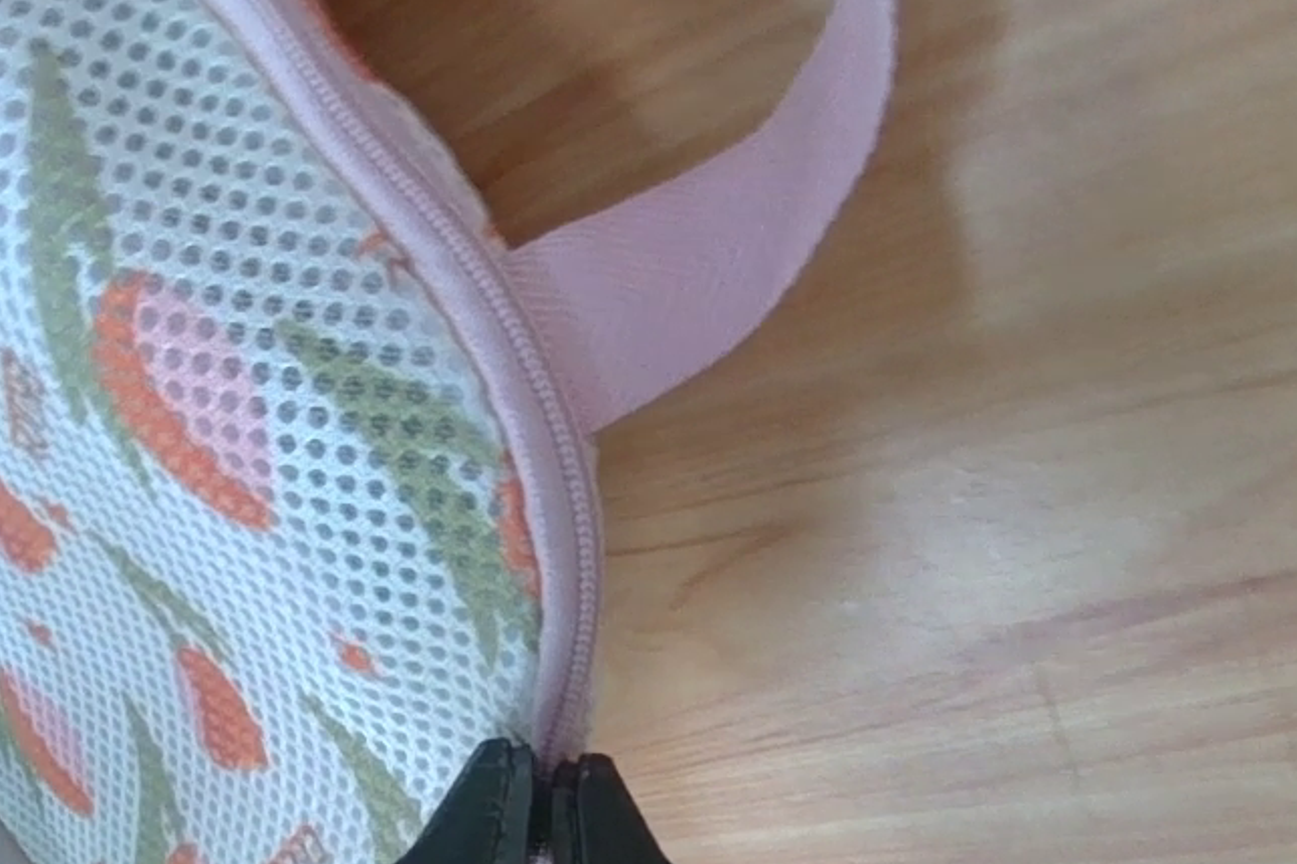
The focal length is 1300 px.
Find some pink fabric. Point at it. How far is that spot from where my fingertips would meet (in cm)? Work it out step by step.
Where the fingertips would meet: pixel (545, 774), depth ≈ 14.9 cm
Pink fabric: pixel (653, 278), depth ≈ 15.3 cm
Ahead = object depth - fingertip depth = 15.3 - 14.9 = 0.4 cm
Right of the fingertips ≈ 1.3 cm
Down from the fingertips ≈ -5.8 cm
Straight-line distance = √(ahead² + right² + down²) = √(0.4² + 1.3² + (-5.8)²) = 6.0 cm
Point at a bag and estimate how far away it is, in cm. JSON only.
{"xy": [188, 389], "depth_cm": 16.9}
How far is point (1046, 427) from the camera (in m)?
0.16
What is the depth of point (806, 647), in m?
0.20
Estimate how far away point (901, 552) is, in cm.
18.1
